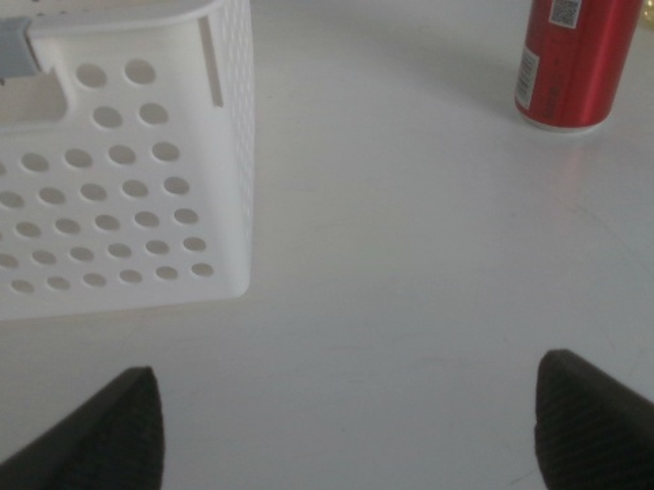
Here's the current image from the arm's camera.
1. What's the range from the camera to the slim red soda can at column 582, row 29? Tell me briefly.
32.5 cm from the camera.
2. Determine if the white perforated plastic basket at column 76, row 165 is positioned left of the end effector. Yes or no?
yes
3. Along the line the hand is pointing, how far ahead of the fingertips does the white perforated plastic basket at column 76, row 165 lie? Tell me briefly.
About 12.7 cm.
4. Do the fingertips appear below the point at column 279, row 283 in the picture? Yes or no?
Yes.
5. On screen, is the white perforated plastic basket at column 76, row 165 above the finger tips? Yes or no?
Yes.
